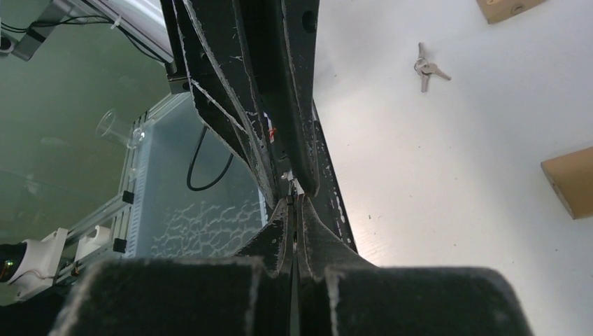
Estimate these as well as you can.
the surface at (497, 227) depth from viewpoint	29.3 cm.
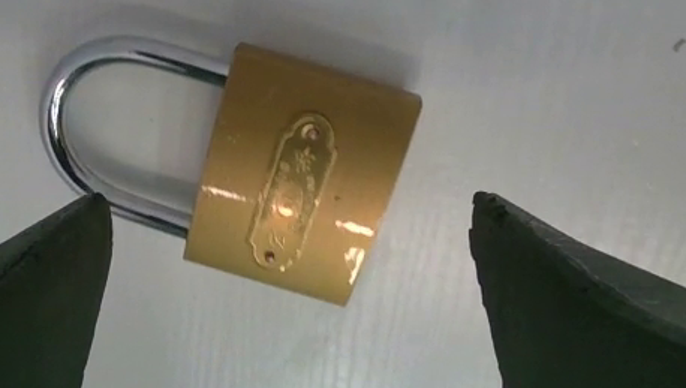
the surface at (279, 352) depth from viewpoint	22.1 cm.
